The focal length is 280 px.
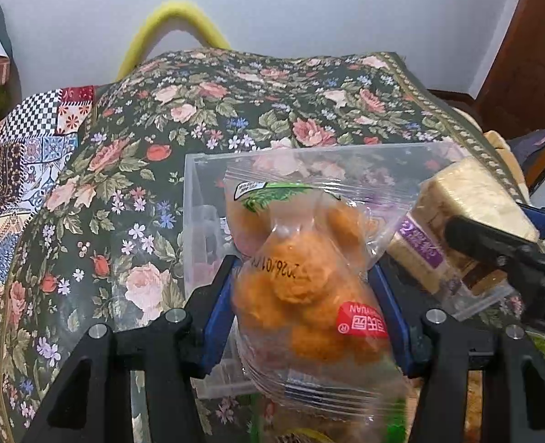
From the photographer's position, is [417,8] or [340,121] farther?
[417,8]

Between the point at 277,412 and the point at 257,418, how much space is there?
0.03 m

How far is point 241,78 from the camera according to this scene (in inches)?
17.46

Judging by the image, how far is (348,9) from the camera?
1052mm

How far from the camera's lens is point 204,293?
0.307 feet

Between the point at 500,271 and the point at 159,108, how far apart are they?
15.05 inches

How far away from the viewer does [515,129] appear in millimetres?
1311

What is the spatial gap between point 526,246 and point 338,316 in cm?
9.1

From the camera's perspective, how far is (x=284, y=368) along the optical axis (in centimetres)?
8.9

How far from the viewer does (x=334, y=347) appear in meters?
0.08

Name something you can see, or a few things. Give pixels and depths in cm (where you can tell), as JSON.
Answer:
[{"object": "clear plastic bin", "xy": [198, 215]}, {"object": "floral bedspread", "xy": [262, 101], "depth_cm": 34.7}, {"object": "purple-labelled bar", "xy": [419, 247], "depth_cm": 20.8}, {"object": "cake", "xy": [476, 196], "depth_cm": 12.0}]

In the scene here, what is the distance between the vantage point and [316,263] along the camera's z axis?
0.09 metres

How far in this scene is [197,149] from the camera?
29.0 cm

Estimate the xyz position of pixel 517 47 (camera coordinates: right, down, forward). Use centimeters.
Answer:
(163.2, -114.3, 105.2)

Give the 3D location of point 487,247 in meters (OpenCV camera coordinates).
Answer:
(0.097, 0.015, 0.101)

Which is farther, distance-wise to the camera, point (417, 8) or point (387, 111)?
point (417, 8)

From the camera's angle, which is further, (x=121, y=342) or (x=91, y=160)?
(x=91, y=160)

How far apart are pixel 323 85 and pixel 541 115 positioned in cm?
177.1
